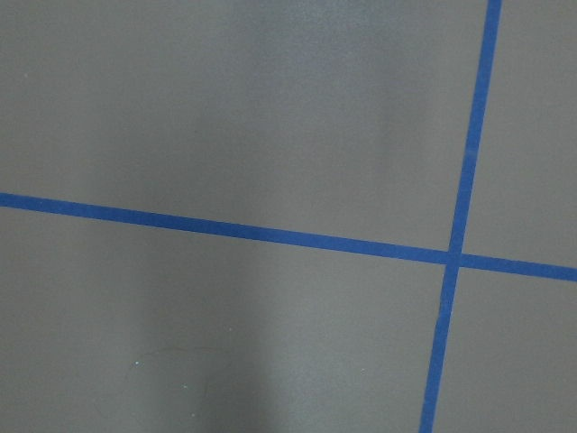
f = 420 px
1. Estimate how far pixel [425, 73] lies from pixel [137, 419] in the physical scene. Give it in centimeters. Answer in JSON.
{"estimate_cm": 33.8}
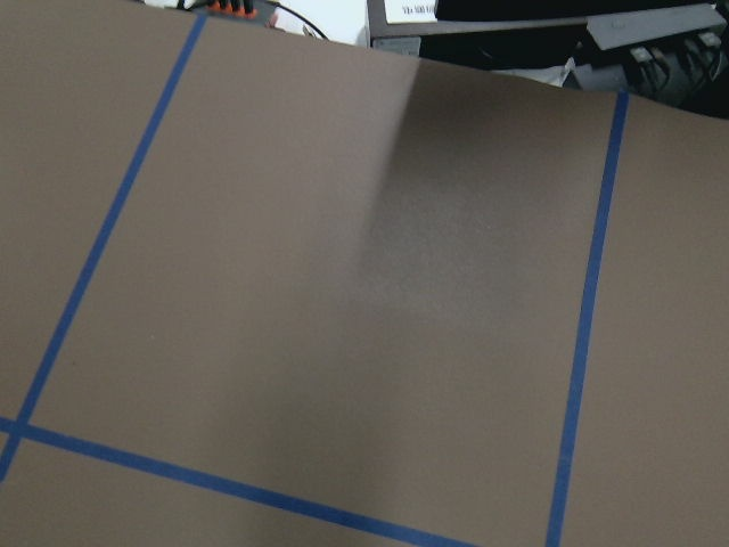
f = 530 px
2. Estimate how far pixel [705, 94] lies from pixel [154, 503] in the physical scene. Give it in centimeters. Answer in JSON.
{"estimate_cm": 58.0}
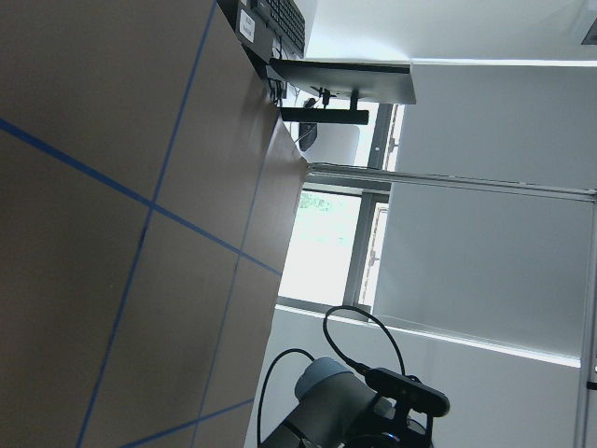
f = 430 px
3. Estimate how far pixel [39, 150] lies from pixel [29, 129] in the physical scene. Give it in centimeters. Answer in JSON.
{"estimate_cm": 2.5}
